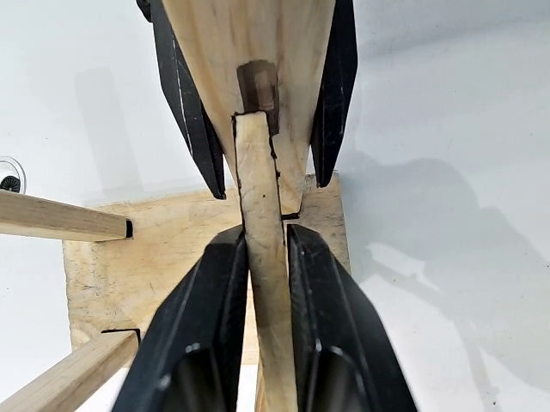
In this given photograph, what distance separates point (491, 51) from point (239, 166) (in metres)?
0.230

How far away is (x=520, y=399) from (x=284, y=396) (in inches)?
8.68

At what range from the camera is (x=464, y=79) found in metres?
0.195

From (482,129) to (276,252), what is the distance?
0.667 ft

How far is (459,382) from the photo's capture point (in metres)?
0.193

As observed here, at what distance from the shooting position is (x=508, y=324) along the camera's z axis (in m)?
0.189

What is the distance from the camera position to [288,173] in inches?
4.67

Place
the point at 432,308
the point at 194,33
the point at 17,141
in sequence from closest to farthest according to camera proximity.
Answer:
the point at 194,33 → the point at 432,308 → the point at 17,141

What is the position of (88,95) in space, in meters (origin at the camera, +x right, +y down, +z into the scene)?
(-0.173, -0.115, 0.241)

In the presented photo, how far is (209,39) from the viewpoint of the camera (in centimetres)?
6.1

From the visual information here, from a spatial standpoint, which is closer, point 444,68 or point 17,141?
point 444,68

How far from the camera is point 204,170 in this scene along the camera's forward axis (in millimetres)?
105

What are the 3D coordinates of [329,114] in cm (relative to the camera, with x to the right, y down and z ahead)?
(2.0, -3.8, 9.5)

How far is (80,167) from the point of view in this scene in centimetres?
24.2

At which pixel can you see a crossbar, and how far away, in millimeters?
[259, 172], 84 millimeters

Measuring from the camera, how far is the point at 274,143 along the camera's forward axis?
95mm

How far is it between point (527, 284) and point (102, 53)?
15.72 inches

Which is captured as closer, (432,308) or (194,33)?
(194,33)
